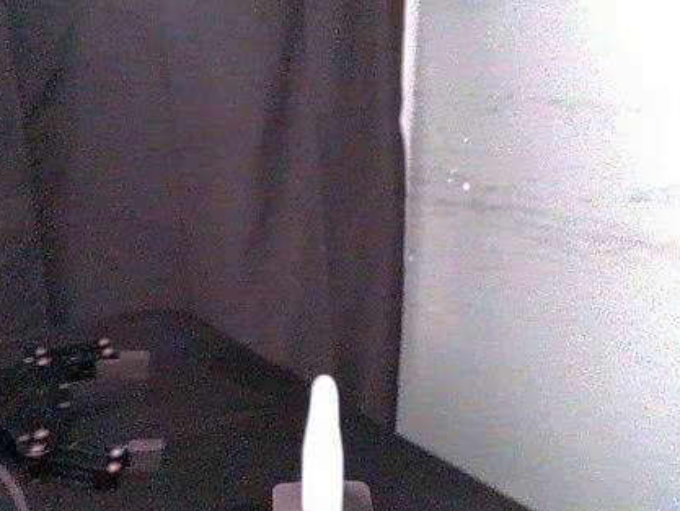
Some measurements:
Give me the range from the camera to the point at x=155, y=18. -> Approx. 78 cm
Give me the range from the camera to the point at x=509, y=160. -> Approx. 81 cm
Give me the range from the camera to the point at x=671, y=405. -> Approx. 71 cm
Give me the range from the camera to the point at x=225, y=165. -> Approx. 87 cm
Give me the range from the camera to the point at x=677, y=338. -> Approx. 69 cm
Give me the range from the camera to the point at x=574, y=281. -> Approx. 77 cm
